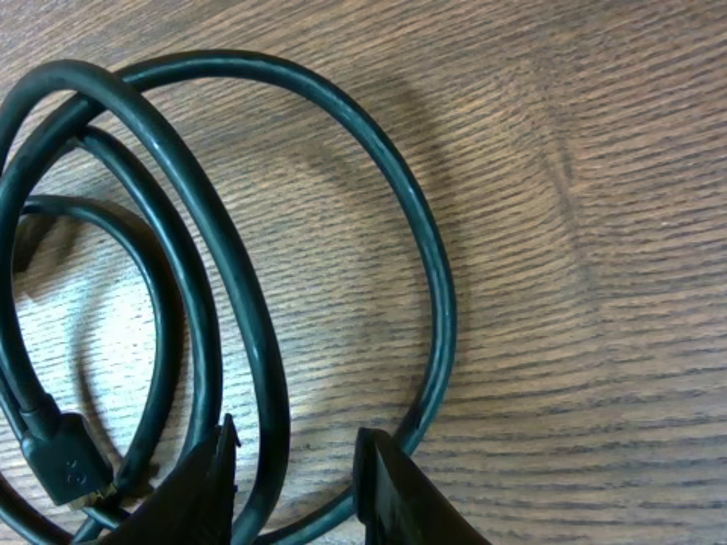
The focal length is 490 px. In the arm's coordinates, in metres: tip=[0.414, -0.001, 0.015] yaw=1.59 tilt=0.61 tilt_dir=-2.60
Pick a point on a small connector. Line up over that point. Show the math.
Small connector: at (68, 462)
Going straight down, the gripper lands at: (299, 451)
Error right in the image ≈ -0.065 m
Error up in the image ≈ -0.011 m
Image right, in the arm's axes = (cos(yaw), sin(yaw)) = (cos(1.59), sin(1.59)) = (-0.019, 1.000)
Image up, in the arm's axes = (-sin(yaw), cos(yaw)) = (-1.000, -0.019)
Move = error right × image right + error up × image up = -0.065 × (-0.019, 1.000) + (-0.011) × (-1.000, -0.019) = (0.012, -0.065) m
Target = tip + move = (0.414, -0.001) + (0.012, -0.065) = (0.426, -0.066) m
Distance to move = √(0.012² + (-0.065)²) = 0.066 m
Lined up before the move (within 0.02 m)? 0.066 ≥ 0.02, so no
